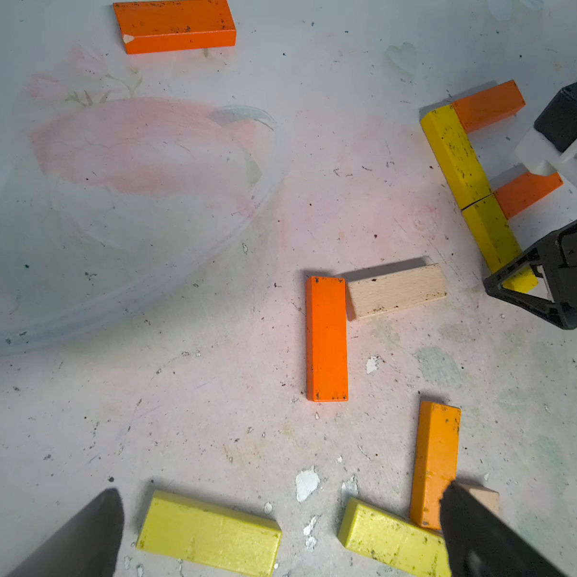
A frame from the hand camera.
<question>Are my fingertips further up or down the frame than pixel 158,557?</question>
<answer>up</answer>
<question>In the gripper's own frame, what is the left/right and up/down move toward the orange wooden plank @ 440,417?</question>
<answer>125 mm to the right, then 102 mm down</answer>
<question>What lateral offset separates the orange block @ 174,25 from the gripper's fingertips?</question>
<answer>84 mm to the left</answer>
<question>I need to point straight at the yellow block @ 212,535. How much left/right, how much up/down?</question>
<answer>45 mm to the left, then 130 mm down</answer>
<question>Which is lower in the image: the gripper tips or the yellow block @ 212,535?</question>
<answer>the yellow block @ 212,535</answer>
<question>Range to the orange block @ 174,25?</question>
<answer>252 mm</answer>
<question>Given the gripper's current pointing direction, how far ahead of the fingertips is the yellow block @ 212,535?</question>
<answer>61 mm</answer>
